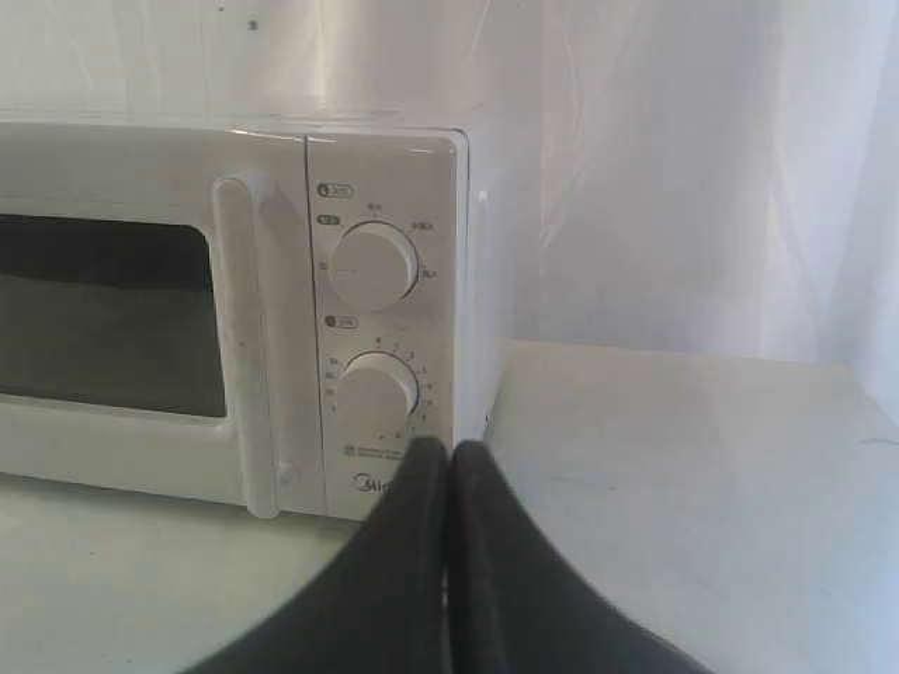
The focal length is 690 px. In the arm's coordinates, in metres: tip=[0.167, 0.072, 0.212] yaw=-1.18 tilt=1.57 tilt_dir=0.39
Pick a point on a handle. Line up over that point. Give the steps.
Handle: at (254, 353)
Spot straight below the gripper: below the image
Error right in the image ≈ -0.106 m
Error up in the image ≈ 0.248 m
Image right, in the arm's axes = (cos(yaw), sin(yaw)) = (cos(-1.18), sin(-1.18)) = (0.381, -0.925)
Image up, in the arm's axes = (-sin(yaw), cos(yaw)) = (0.925, 0.381)
Move = error right × image right + error up × image up = -0.106 × (0.381, -0.925) + 0.248 × (0.925, 0.381) = (0.189, 0.193) m
Target = tip + move = (0.167, 0.072) + (0.189, 0.193) = (0.356, 0.265) m
Distance to move = √(0.189² + 0.193²) = 0.270 m
Already lined up (within 0.02 m)? 0.270 ≥ 0.02, so no
